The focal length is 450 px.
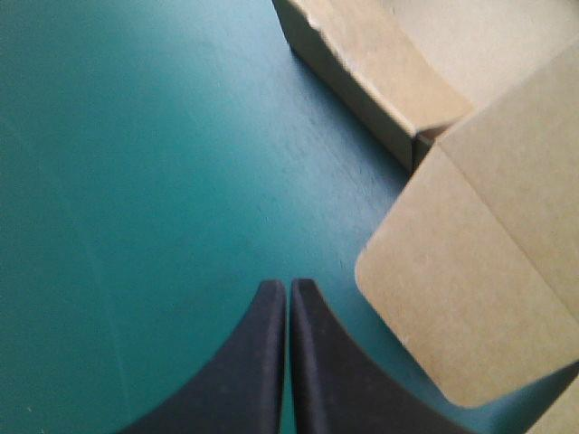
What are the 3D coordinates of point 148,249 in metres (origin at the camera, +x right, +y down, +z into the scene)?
(-0.124, 0.049, 0.405)

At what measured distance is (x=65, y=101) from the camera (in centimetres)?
46.4

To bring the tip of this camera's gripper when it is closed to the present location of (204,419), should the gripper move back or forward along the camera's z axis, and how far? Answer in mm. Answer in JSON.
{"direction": "back", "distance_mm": 60}

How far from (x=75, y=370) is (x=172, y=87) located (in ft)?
0.895

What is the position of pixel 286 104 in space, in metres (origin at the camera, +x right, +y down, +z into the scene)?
(0.000, -0.083, 0.409)

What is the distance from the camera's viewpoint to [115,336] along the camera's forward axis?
15.45 inches

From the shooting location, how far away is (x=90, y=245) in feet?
1.373

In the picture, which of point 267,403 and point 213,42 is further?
point 213,42

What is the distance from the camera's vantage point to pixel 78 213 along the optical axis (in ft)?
1.408

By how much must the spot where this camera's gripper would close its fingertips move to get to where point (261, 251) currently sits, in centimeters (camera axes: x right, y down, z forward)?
(-2.2, 1.7, 26.0)

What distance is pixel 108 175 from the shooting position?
0.432 metres

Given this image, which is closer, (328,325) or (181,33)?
(328,325)

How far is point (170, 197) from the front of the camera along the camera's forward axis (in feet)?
1.352

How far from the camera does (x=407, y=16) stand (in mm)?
396

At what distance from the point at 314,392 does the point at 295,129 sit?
0.343m

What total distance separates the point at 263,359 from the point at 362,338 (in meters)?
0.288

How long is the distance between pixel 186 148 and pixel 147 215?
0.072 meters

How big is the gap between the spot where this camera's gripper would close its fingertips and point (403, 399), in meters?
0.056

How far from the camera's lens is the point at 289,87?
412 millimetres

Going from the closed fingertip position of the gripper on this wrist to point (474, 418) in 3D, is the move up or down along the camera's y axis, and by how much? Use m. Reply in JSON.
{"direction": "down", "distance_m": 0.126}

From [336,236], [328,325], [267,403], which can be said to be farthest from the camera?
[336,236]

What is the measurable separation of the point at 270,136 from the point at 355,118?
0.077m

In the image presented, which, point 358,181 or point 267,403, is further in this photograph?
point 358,181

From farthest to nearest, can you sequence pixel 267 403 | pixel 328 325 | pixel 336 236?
1. pixel 336 236
2. pixel 328 325
3. pixel 267 403

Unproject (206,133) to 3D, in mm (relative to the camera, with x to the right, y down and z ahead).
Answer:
(-74, -58, 420)

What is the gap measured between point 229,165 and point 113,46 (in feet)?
0.619

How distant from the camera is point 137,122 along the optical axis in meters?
0.439
